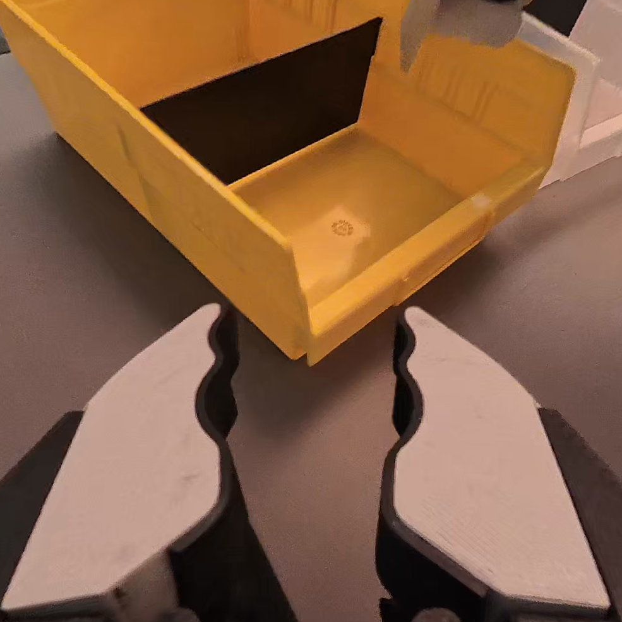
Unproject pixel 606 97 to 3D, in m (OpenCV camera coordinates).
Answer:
(0.265, -0.189, 0.468)

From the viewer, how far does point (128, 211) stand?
34.1 cm

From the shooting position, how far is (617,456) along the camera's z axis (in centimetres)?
25.8

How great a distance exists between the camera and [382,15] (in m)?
0.357

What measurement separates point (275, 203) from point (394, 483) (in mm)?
296

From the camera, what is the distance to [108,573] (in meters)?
0.063

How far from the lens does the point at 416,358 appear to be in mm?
105

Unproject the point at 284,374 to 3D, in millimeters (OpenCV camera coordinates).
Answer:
(-15, 36, 277)

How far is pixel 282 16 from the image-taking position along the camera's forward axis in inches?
16.49

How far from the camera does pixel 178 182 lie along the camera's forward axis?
24.3cm

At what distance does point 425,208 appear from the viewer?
0.360 metres

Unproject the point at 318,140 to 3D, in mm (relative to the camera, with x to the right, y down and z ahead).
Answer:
(6, -127, 396)

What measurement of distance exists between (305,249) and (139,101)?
0.202m

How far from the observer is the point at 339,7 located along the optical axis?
37.9 cm

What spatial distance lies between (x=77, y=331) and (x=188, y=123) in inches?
5.29

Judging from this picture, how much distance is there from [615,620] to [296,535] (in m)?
0.185
